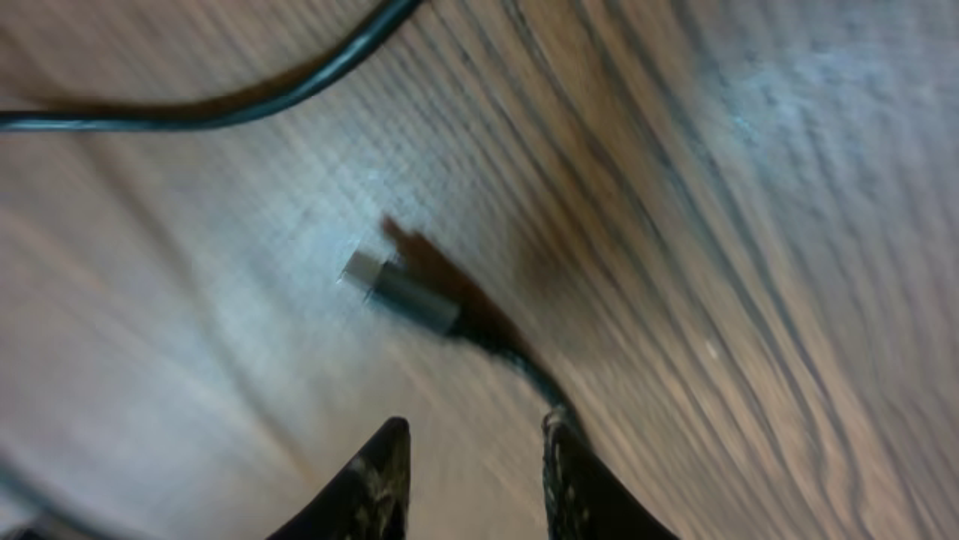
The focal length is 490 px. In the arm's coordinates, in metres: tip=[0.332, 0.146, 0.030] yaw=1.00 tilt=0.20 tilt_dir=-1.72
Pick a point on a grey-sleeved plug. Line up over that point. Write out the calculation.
Grey-sleeved plug: at (394, 290)
Going straight down, the gripper lands at: (503, 335)
Error right in the image ≈ -0.026 m
Error up in the image ≈ 0.012 m
Image right, in the arm's axes = (cos(yaw), sin(yaw)) = (cos(1.00), sin(1.00)) = (0.540, 0.841)
Image up, in the arm's axes = (-sin(yaw), cos(yaw)) = (-0.841, 0.540)
Move = error right * image right + error up * image up = -0.026 * (0.540, 0.841) + 0.012 * (-0.841, 0.540) = (-0.024, -0.015) m
Target = tip + move = (0.332, 0.146) + (-0.024, -0.015) = (0.308, 0.131) m
Distance to move = sqrt((-0.024)^2 + (-0.015)^2) = 0.028 m
Already lined up (within 0.02 m)? 0.028 >= 0.02, so no
